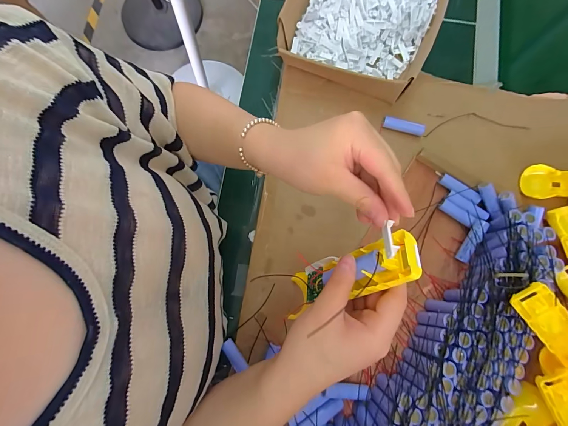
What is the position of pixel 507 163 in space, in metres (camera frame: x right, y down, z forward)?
(0.372, -0.083, 0.485)

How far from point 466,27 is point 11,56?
0.656 meters

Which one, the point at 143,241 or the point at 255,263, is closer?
the point at 143,241

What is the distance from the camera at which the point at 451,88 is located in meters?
0.503

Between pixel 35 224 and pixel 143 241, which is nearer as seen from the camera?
pixel 35 224

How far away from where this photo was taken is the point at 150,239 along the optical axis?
23.8 centimetres

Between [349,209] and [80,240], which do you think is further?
[349,209]

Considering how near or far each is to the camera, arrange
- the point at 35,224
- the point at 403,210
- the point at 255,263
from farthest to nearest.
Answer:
the point at 255,263 → the point at 403,210 → the point at 35,224

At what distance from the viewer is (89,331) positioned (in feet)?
0.617

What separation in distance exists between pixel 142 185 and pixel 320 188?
0.156 metres

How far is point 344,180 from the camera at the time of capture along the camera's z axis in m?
0.229

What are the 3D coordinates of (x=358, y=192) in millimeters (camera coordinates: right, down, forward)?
(59, -17, 230)

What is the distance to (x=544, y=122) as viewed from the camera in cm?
48.6

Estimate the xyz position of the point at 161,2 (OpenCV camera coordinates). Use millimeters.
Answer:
(-546, -935, 1291)

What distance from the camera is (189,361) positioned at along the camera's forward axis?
0.257 m

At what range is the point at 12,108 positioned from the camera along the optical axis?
0.587 feet

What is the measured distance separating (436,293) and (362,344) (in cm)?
26.7

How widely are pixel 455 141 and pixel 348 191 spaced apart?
0.368 m

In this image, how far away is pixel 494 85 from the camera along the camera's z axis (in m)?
0.503

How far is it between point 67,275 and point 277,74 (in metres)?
0.466

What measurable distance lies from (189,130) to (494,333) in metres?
0.442

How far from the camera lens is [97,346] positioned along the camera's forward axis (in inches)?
7.51

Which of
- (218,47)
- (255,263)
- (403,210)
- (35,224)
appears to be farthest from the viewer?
(218,47)
